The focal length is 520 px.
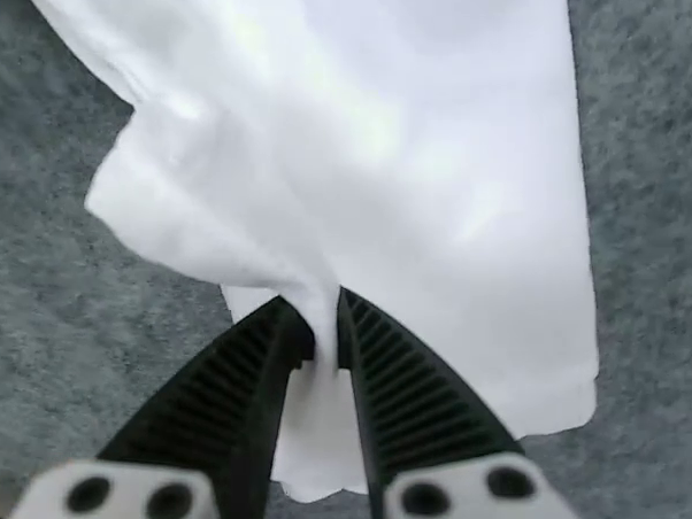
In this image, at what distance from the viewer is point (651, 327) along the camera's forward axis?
0.650 ft

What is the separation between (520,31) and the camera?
149mm

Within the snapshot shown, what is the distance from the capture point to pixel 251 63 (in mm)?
148

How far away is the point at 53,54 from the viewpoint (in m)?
0.146

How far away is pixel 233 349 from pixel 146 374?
4.23 inches

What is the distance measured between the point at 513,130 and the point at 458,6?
40 millimetres

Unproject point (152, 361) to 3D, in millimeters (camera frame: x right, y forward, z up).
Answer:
(-73, 197, -38)

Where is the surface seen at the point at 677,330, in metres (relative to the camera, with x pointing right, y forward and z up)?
(0.124, 0.199, -0.026)

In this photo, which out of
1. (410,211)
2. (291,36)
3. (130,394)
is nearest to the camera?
(291,36)

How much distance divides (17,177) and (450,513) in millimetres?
160

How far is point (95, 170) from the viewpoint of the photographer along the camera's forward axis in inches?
6.35

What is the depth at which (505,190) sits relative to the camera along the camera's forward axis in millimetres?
168

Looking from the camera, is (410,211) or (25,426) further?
(25,426)

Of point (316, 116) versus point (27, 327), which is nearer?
point (316, 116)

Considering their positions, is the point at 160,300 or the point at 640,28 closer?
the point at 640,28

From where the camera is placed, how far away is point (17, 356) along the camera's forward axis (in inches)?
7.61

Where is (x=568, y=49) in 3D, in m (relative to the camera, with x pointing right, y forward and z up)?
(0.064, 0.152, 0.061)

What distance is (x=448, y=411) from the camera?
92 mm

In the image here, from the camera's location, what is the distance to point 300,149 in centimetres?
15.9

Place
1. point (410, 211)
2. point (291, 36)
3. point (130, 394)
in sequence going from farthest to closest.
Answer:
point (130, 394), point (410, 211), point (291, 36)

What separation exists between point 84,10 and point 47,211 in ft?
0.214

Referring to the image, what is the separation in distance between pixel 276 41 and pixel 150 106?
0.134ft

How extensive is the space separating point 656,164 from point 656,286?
47 mm
